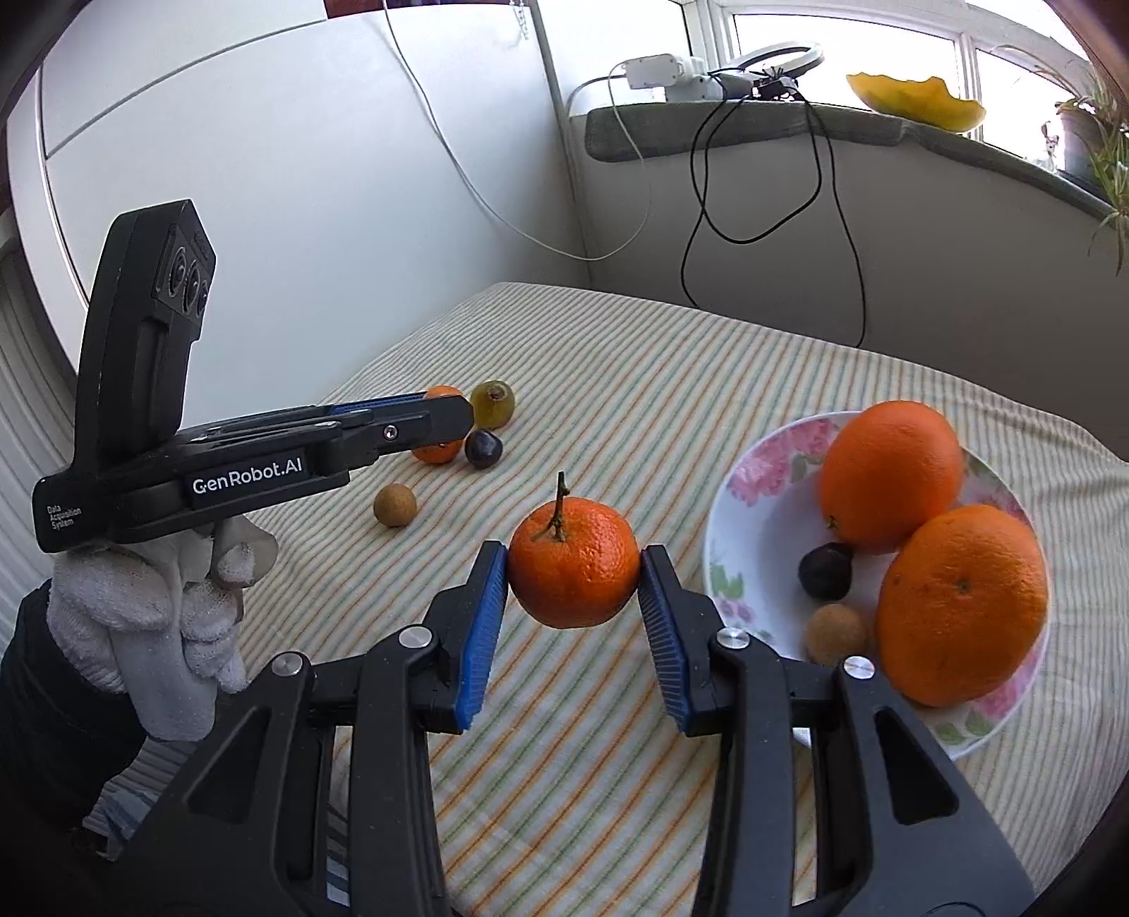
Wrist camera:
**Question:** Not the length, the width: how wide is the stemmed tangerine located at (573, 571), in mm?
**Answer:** 35 mm.

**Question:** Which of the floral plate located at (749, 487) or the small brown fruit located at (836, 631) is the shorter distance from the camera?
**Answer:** The small brown fruit.

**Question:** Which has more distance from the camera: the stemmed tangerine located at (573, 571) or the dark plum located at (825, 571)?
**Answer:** The dark plum.

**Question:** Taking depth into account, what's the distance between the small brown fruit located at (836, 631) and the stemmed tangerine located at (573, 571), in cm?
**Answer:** 10.7 cm.

